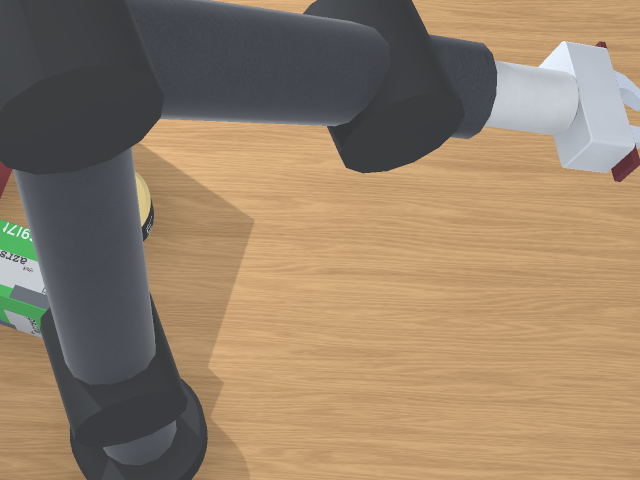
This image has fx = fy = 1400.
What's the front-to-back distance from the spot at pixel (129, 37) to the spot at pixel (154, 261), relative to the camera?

about 0.595m

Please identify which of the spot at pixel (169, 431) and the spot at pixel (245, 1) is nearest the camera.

the spot at pixel (169, 431)

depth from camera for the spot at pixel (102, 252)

about 0.787m

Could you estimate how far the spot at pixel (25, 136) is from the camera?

about 0.637m

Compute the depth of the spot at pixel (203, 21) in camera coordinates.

about 0.707m

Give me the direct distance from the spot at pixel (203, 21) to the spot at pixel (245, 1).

about 0.660m

